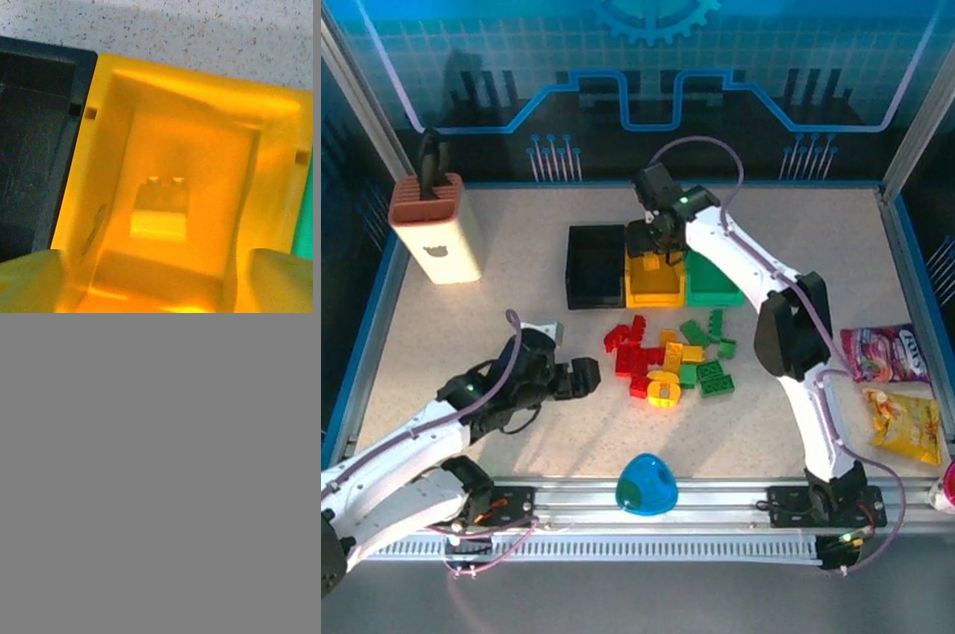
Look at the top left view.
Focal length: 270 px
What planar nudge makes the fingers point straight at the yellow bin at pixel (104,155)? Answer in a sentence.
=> Lining up the fingers on the yellow bin at pixel (104,155) means moving them 3.1cm to the left and 0.5cm up.
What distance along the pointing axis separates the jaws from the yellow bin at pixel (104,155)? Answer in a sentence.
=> The fingertips would draw even with the yellow bin at pixel (104,155) after a forward move of 8.1cm.
